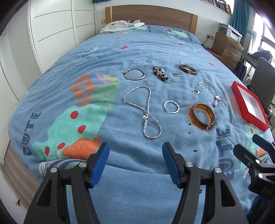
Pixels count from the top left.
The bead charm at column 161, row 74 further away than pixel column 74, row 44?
no

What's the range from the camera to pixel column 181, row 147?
Approximately 18.3 cm.

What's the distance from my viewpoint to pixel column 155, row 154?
17.1 cm.

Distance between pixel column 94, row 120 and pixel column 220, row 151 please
roughly 30.0 cm

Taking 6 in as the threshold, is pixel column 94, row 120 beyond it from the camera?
yes

